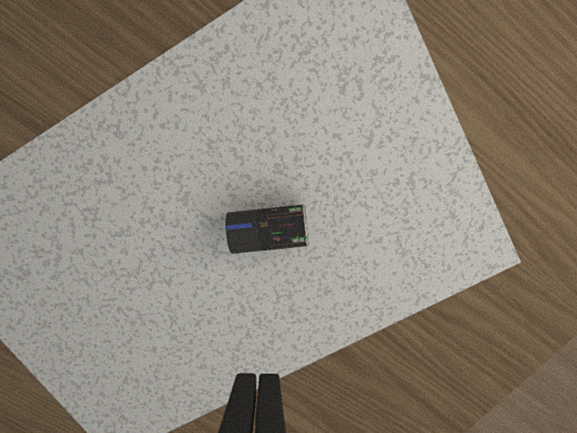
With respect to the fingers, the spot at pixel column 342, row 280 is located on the right.
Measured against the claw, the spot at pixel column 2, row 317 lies left.
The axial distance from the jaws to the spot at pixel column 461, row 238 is 19.0 centimetres.
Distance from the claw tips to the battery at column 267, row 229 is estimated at 15.9 centimetres.
